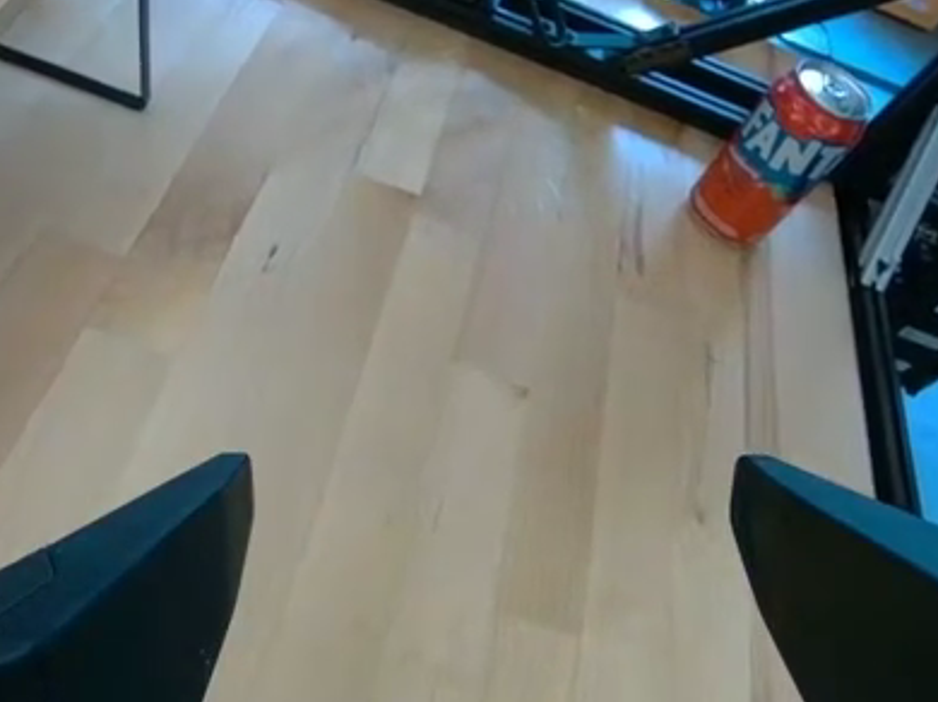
Question: The can at 782,152 width?
Answer: Something like 6.1 centimeters.

Question: Along the viewing direction, how far away is the can at 782,152?
Answer: I'd say 50.0 centimeters.

